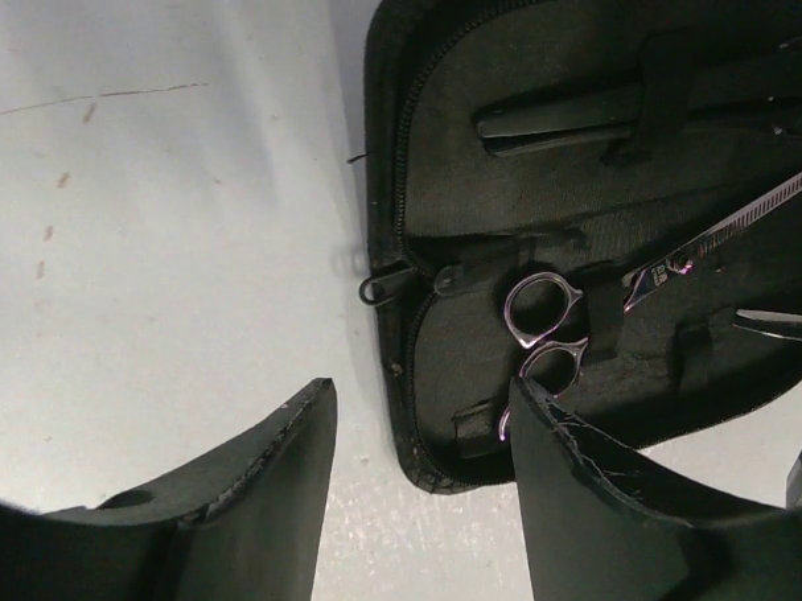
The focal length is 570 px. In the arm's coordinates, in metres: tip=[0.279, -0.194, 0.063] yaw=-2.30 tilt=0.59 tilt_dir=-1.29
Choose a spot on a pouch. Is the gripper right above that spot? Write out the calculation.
Pouch: at (484, 172)
Going straight down, the gripper lands at: (367, 314)
Offset right in the image ≈ 0.034 m
Offset up in the image ≈ 0.049 m
Image right, in the arm's axes = (cos(yaw), sin(yaw)) = (cos(-2.30), sin(-2.30)) = (-0.666, -0.746)
Image up, in the arm's axes = (-sin(yaw), cos(yaw)) = (0.746, -0.666)
Move = offset right × image right + offset up × image up = 0.034 × (-0.666, -0.746) + 0.049 × (0.746, -0.666) = (0.014, -0.058) m
Target = tip + move = (0.279, -0.194) + (0.014, -0.058) = (0.293, -0.252) m
Distance to move = √(0.014² + (-0.058)²) = 0.060 m
Lined up (within 0.02 m)? 0.060 ≥ 0.02, so no
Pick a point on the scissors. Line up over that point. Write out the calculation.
Scissors: at (656, 275)
Going straight down, the gripper lands at: (367, 314)
Offset right in the image ≈ 0.112 m
Offset up in the image ≈ 0.006 m
Image right, in the arm's axes = (cos(yaw), sin(yaw)) = (cos(-2.30), sin(-2.30)) = (-0.666, -0.746)
Image up, in the arm's axes = (-sin(yaw), cos(yaw)) = (0.746, -0.666)
Move = offset right × image right + offset up × image up = 0.112 × (-0.666, -0.746) + 0.006 × (0.746, -0.666) = (-0.070, -0.088) m
Target = tip + move = (0.279, -0.194) + (-0.070, -0.088) = (0.209, -0.282) m
Distance to move = √((-0.070)² + (-0.088)²) = 0.112 m
Lined up before moving (within 0.02 m)? 0.112 ≥ 0.02, so no
